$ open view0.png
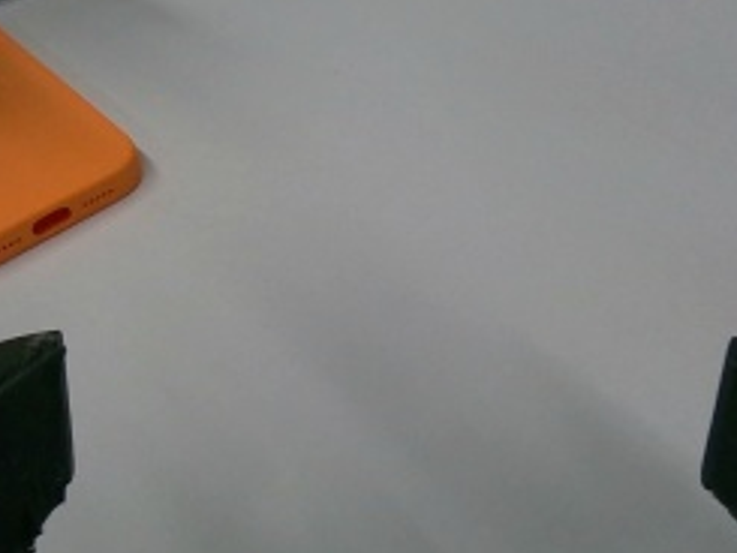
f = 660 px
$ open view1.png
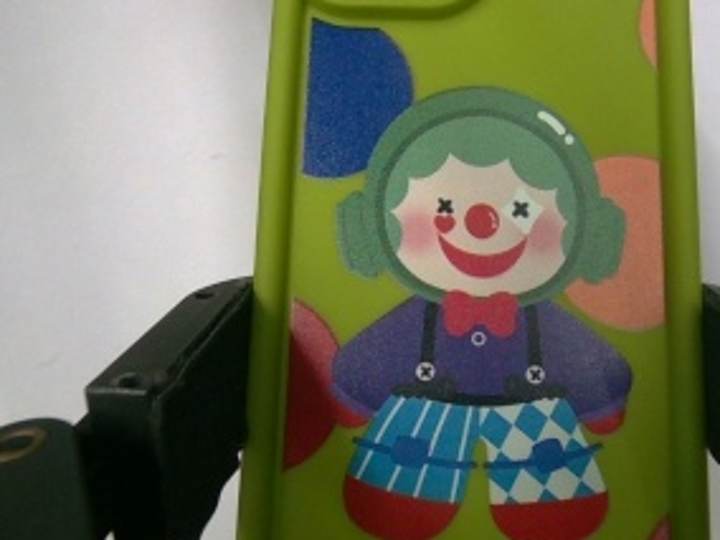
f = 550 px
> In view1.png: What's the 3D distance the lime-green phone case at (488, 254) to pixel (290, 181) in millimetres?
The vector from the lime-green phone case at (488, 254) to pixel (290, 181) has a length of 31 mm.
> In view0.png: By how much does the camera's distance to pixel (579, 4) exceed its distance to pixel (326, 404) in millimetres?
Relative to pixel (326, 404), pixel (579, 4) is further back by 134 mm.
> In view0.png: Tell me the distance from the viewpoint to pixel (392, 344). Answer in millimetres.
Pixel (392, 344) has a depth from the camera of 175 mm.
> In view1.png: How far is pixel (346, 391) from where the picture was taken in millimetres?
Pixel (346, 391) sits 79 mm from the camera.
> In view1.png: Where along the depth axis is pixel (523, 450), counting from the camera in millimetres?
Relative to the camera, pixel (523, 450) sits at a depth of 75 mm.
